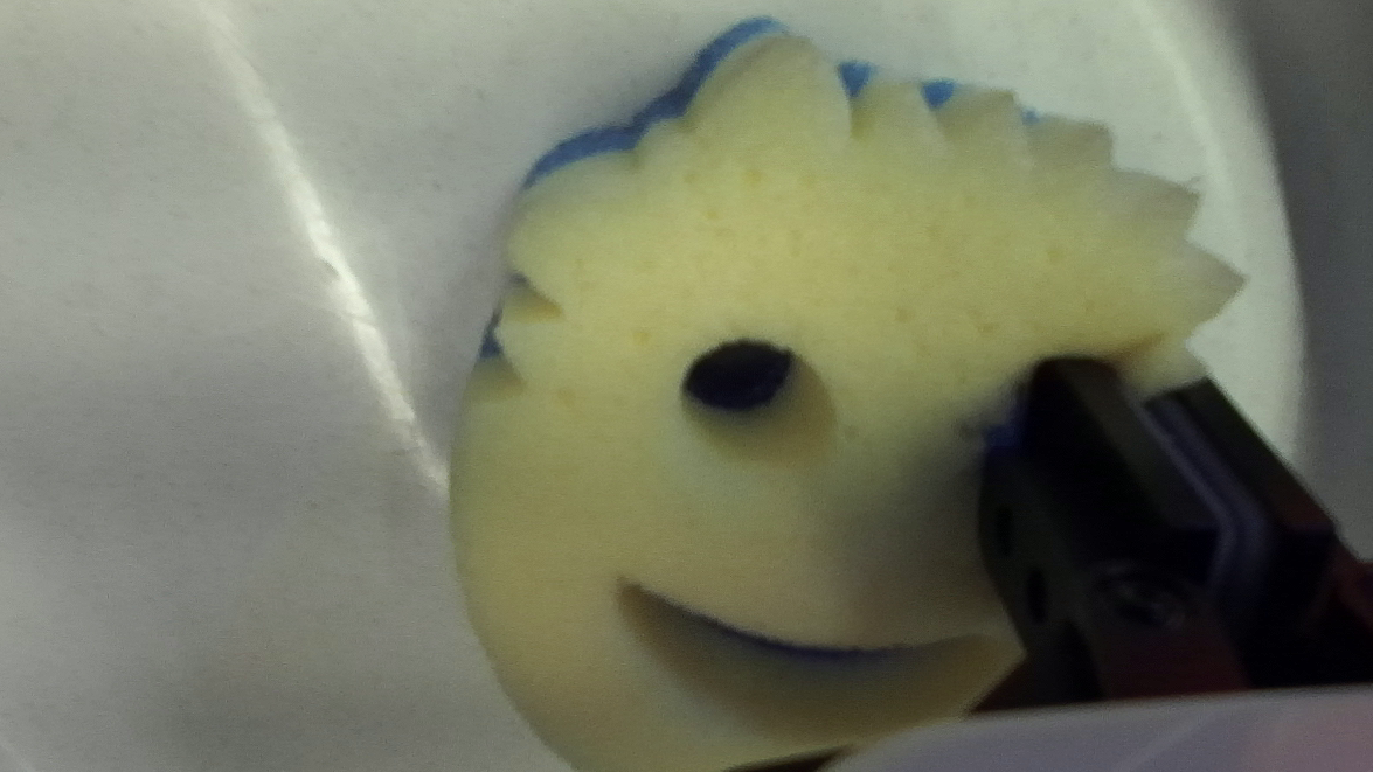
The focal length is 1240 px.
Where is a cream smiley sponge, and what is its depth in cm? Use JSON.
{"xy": [812, 251], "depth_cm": 14.0}
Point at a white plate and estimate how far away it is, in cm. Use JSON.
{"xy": [111, 71], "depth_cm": 16.6}
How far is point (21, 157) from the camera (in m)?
0.17
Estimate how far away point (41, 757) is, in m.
0.21
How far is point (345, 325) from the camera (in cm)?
18.2
